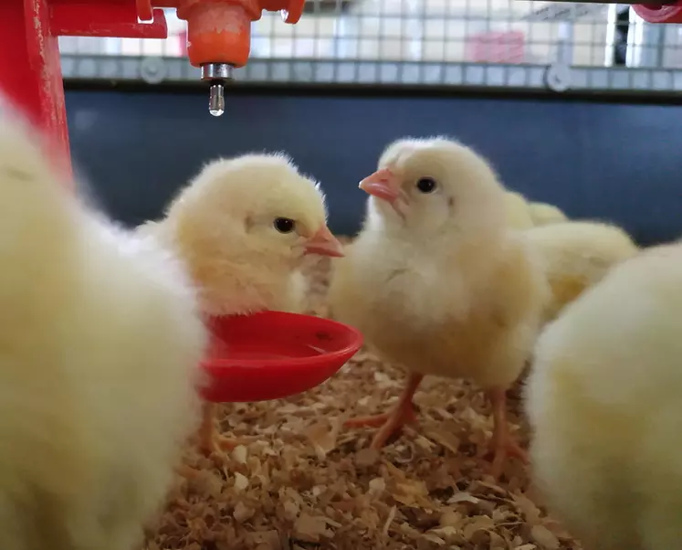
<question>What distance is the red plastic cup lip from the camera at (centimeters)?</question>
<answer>Approx. 28.0 cm.</answer>
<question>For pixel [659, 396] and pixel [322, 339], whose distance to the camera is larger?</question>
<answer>Pixel [322, 339].</answer>
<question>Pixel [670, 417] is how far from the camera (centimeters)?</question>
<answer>Approx. 22.8 cm.</answer>
